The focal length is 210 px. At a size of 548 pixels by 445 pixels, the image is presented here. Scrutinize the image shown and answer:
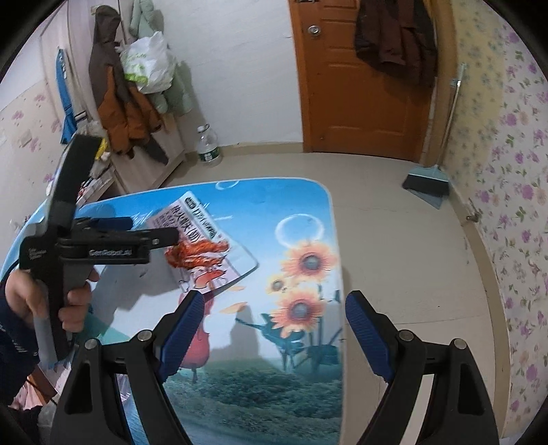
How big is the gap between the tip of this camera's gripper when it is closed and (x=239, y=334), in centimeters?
5.7

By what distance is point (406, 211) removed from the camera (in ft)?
3.245

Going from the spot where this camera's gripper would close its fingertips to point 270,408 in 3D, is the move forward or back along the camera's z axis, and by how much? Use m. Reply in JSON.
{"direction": "back", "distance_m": 0.020}

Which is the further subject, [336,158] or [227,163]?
[227,163]

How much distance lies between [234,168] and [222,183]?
124.0 cm

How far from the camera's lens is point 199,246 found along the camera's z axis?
8.42 inches

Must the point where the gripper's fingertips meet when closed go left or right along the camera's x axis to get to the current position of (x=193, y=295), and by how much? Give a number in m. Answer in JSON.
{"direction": "left", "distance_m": 0.044}

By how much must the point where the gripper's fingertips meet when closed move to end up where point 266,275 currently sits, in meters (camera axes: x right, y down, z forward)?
(-0.009, 0.001, 0.060)

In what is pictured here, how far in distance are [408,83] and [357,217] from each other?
3.324ft

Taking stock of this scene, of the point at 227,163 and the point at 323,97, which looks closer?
the point at 323,97

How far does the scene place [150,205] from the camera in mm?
299

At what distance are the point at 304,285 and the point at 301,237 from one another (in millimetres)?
56

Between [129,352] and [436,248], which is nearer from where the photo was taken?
[129,352]

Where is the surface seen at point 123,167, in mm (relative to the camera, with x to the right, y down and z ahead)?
(-927, -413, 994)

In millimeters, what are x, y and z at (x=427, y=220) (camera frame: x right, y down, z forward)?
(838, -77, 920)

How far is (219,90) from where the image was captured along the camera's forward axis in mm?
1208

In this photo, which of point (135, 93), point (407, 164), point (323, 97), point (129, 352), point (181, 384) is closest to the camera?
point (129, 352)

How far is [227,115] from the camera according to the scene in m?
1.362

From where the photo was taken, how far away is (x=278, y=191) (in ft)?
0.902

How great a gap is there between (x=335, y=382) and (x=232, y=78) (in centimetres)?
159.1

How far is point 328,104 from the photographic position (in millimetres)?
1169

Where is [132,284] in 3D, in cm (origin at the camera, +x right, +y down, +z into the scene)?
(-16.4, 5.7, 19.6)

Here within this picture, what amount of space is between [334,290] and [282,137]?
1499 mm

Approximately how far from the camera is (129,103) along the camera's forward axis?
734 mm

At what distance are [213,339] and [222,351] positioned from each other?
0.043 ft

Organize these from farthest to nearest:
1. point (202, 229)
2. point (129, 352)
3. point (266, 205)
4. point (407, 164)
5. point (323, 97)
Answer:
point (407, 164)
point (323, 97)
point (266, 205)
point (202, 229)
point (129, 352)

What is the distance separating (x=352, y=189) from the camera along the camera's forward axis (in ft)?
3.794
